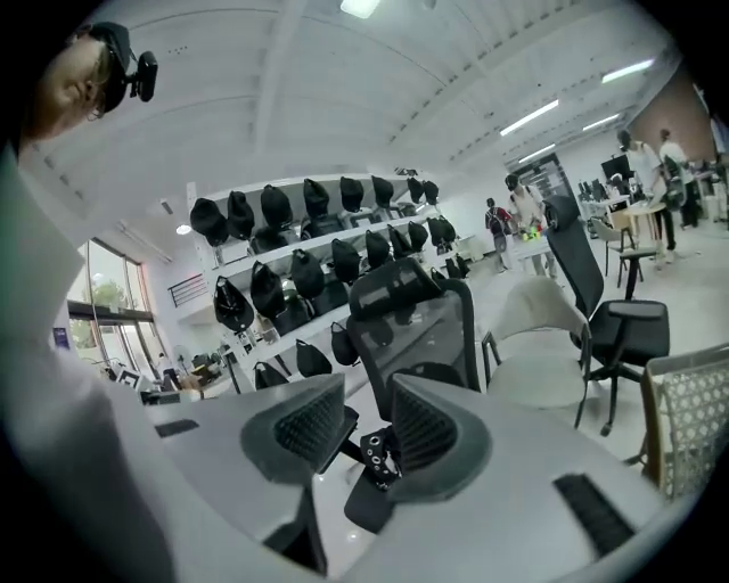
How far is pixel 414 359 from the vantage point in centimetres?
63.8

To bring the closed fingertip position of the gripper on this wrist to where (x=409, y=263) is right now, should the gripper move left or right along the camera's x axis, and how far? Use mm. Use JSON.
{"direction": "right", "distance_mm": 154}

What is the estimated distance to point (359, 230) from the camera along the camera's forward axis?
1090 mm

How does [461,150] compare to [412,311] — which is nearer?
[412,311]

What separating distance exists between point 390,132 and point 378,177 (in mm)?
1656

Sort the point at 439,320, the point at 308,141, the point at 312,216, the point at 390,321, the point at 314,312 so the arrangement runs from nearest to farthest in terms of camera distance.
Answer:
the point at 439,320
the point at 390,321
the point at 312,216
the point at 314,312
the point at 308,141

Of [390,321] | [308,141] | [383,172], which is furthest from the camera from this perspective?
[383,172]

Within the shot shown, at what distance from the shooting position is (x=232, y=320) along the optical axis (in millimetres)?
639

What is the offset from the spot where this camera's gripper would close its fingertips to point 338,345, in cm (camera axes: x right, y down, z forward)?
(-13.4, 22.1, 72.1)

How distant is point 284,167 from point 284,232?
4.270 ft

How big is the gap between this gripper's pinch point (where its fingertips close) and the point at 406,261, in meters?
0.542

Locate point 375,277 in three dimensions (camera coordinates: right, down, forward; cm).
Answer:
(3.2, -5.2, 67.6)

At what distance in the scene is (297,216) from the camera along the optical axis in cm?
112.5

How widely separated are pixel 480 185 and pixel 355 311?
544.2 centimetres

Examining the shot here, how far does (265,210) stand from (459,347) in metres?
1.076

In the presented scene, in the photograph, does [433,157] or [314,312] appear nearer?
[314,312]

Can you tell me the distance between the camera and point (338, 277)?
991 millimetres

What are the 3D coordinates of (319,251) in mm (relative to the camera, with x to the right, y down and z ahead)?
(-287, -237, 999)

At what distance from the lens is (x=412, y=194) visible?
1.457m

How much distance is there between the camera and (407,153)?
261.9 cm

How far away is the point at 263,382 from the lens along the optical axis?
2.089ft

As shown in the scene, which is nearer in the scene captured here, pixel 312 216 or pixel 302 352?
pixel 302 352

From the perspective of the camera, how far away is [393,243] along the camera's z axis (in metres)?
1.196

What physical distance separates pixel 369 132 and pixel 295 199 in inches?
74.24

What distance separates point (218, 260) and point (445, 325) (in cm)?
158.1

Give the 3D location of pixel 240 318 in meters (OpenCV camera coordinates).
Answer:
(-0.568, 0.125, 0.668)

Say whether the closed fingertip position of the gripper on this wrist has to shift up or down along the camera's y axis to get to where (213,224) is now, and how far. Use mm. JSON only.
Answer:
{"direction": "up", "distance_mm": 358}
